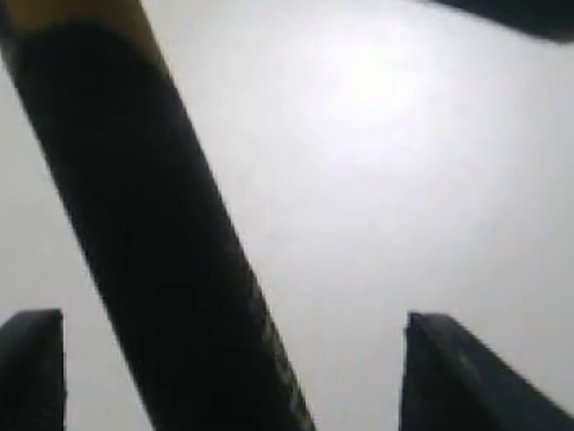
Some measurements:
1. Please tell me the depth of the spot at pixel x=365, y=96 as seen from the camera.
A. 109.8 cm
B. 68.6 cm
C. 42.8 cm
D. 175.9 cm
C
2. what is distance of the spot at pixel x=498, y=46 to the camera
A. 49.5 cm
B. 11.8 cm
C. 24.2 cm
D. 101.4 cm
A
3. Would you say the black handle at x=179, y=291 lies more than 6 cm from where the camera is?
A. No
B. Yes
B
4. Ranking the spot at pixel x=259, y=74 and the spot at pixel x=187, y=387 by distance from the camera, which comes out farther?
A. the spot at pixel x=187, y=387
B. the spot at pixel x=259, y=74
B
5. Does the spot at pixel x=412, y=158 lie farther from the camera than the spot at pixel x=100, y=168?
A. No
B. Yes
B
6. How far into the scene is the spot at pixel x=454, y=49, counting from the camera?
A. 47.9 cm
B. 15.3 cm
C. 27.1 cm
A
